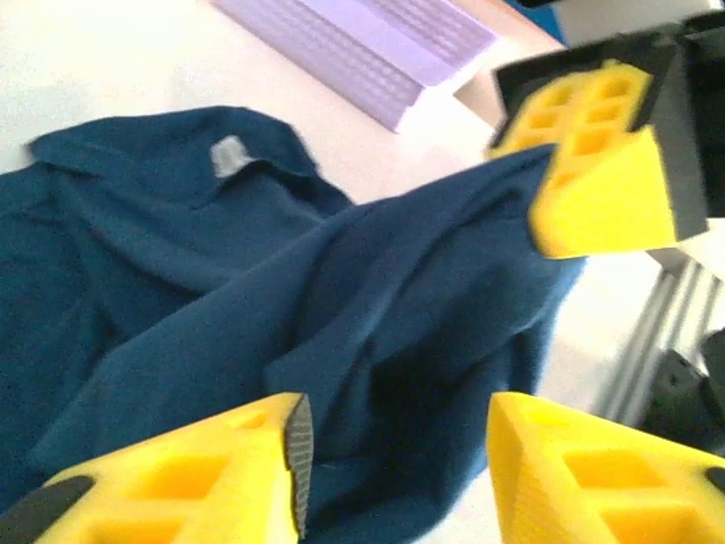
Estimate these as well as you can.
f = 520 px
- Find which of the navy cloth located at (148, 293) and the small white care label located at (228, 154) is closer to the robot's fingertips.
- The navy cloth.
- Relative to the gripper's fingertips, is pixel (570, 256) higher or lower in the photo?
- Higher.
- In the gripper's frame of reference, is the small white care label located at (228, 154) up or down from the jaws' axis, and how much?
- Down 81 mm.
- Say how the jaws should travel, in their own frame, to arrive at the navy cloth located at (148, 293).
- Left 166 mm, down 120 mm, forward 225 mm.
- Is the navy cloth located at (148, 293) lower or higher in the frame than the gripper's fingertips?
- Higher.
